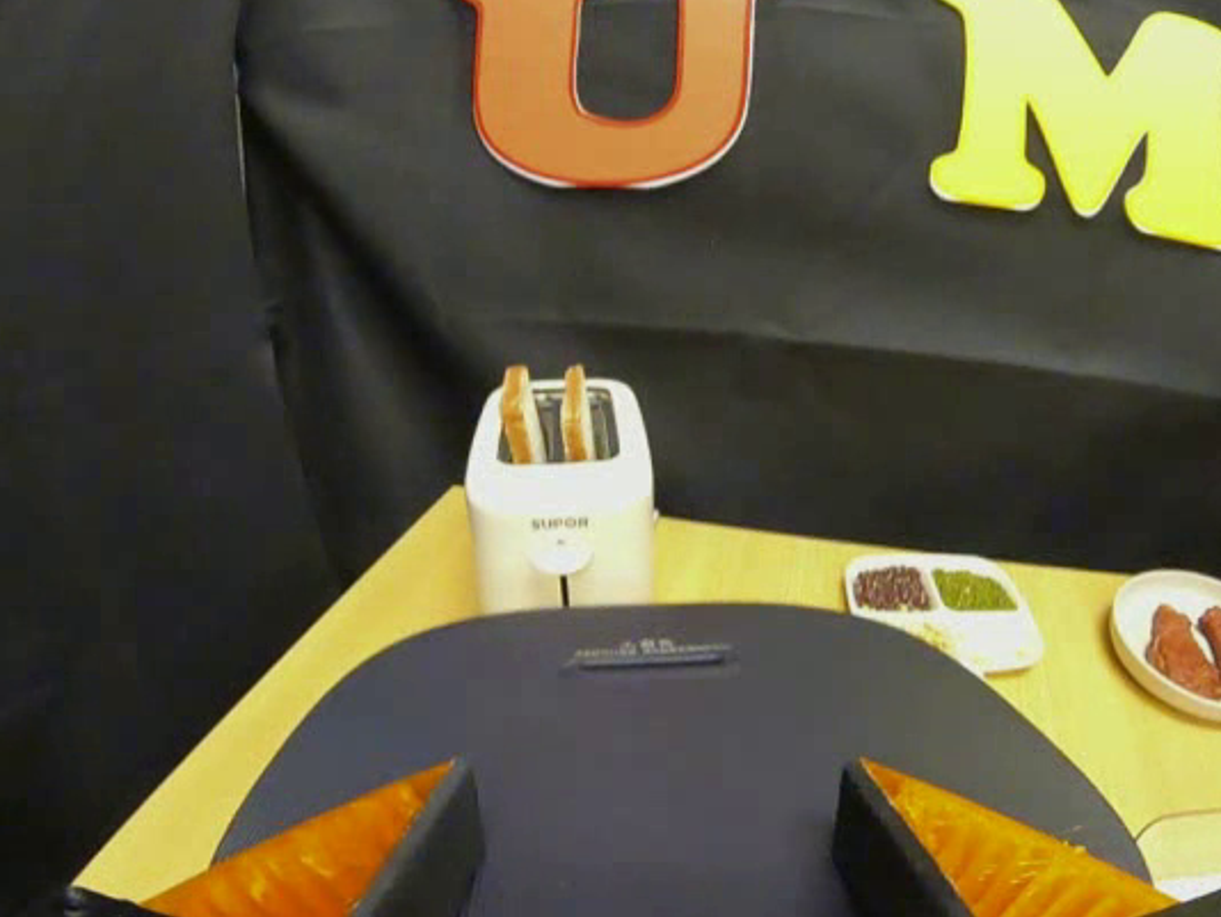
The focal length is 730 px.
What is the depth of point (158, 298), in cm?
58.5
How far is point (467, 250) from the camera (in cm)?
62.0
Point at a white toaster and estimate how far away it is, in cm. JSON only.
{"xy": [559, 513], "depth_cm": 40.6}
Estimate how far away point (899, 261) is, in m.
0.573
